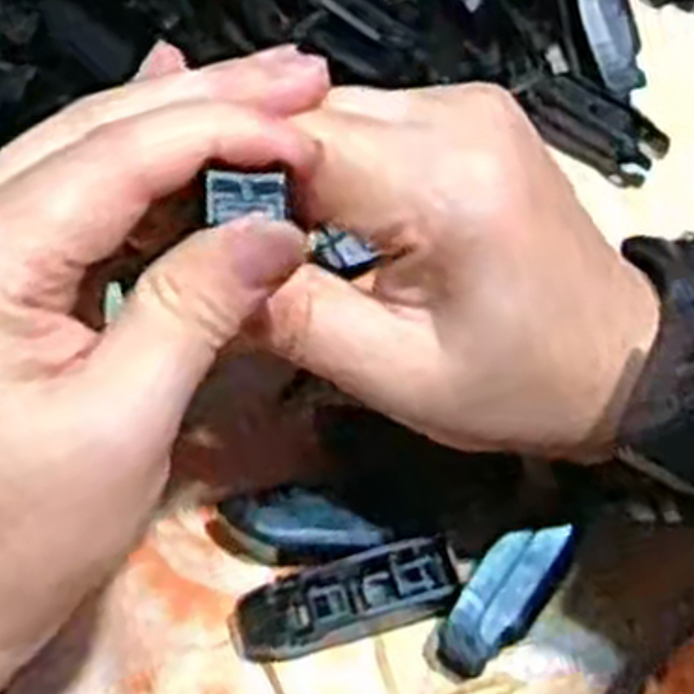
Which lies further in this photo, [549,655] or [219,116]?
[549,655]

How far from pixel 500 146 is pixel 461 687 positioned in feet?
0.465

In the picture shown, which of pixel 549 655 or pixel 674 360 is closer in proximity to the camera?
pixel 674 360

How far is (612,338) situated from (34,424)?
120 millimetres

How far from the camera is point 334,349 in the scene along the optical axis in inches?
11.52

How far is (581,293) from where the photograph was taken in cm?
29.2

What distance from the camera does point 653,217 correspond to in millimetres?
428

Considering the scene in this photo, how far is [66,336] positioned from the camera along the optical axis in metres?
0.262

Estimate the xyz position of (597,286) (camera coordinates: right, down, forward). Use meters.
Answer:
(0.053, -0.013, 0.297)

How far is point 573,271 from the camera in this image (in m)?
0.291

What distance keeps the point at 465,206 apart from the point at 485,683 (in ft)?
0.441

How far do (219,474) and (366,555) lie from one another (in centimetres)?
5.0

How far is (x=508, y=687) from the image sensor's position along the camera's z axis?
0.352 metres

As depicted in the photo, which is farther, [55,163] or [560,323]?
[560,323]

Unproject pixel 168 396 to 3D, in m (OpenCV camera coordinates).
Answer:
(-0.033, 0.009, 0.262)

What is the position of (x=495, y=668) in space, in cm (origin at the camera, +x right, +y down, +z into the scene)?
(3.8, 8.2, 35.6)

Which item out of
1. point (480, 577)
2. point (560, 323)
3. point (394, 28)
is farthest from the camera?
point (394, 28)

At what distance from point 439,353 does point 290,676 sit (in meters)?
0.109

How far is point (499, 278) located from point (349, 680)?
0.411 feet

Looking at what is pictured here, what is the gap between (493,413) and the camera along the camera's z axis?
29.1cm

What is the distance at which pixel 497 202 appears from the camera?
0.910 ft

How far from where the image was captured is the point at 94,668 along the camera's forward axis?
0.354 metres

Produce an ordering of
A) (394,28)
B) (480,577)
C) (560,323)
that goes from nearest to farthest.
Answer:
(560,323) < (480,577) < (394,28)
